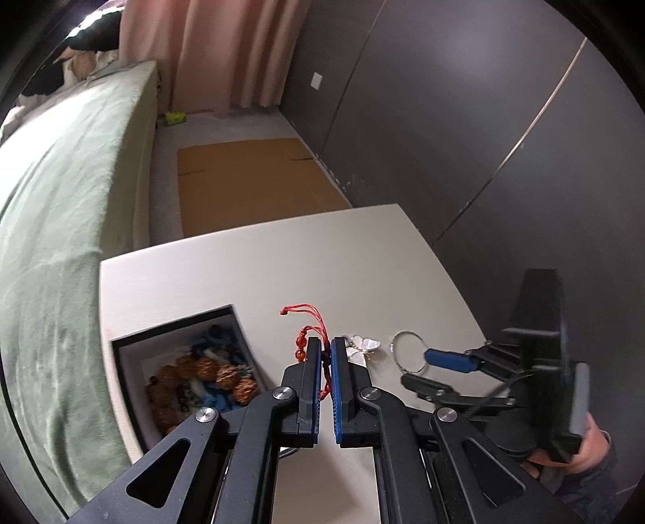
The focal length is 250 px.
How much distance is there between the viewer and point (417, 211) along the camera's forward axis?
0.742 m

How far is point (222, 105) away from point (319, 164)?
0.744 meters

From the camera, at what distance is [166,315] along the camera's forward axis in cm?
19.6

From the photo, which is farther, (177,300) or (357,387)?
(177,300)

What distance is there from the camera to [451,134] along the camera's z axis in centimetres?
54.0

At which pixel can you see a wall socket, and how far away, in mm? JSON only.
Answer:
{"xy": [317, 80], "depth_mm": 952}

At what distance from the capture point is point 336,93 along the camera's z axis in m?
0.878

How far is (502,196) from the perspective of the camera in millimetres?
478

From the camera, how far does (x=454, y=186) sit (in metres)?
0.595

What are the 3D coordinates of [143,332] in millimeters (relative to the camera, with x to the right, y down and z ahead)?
(-126, 37, 136)

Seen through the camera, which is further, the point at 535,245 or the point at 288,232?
the point at 535,245

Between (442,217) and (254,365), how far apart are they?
69.1cm

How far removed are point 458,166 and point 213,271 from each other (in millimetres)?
657

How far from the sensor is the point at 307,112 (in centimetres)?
110.9

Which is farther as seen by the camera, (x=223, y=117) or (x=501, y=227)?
(x=223, y=117)

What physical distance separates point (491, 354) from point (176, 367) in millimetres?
271

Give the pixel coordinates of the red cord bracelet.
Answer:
(300, 341)

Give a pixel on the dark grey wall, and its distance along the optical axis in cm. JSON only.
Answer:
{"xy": [443, 120], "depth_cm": 54.3}

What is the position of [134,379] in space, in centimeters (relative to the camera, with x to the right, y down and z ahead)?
(-13.7, 7.2, 13.0)

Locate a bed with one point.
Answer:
[68, 225]

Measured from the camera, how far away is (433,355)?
0.705 feet
